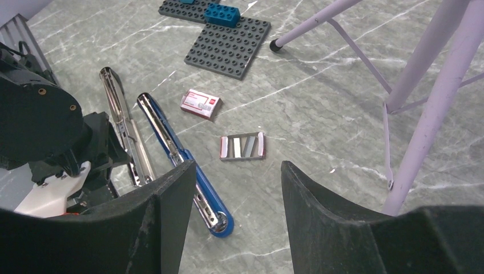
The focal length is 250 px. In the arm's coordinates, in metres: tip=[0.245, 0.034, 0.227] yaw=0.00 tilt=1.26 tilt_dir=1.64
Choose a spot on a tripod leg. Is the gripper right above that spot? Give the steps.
Tripod leg: at (469, 33)
Where the gripper would land: (279, 205)
Error right in the picture ~ 0.141 m
Error up in the picture ~ 0.070 m
Picture right, in the arm's axes = (cos(yaw), sin(yaw)) = (cos(0.00), sin(0.00)) = (1.000, 0.000)
Picture up, in the arm's axes = (-sin(yaw), cos(yaw)) = (0.000, 1.000)
Move = error right * picture right + error up * picture up = 0.141 * (1.000, 0.000) + 0.070 * (0.000, 1.000) = (0.141, 0.070) m
Target = tip + move = (0.245, 0.034) + (0.141, 0.070) = (0.386, 0.104) m
Length of the move = sqrt(0.141**2 + 0.070**2) = 0.157 m
Lined up (within 0.02 m)? 0.157 >= 0.02, so no
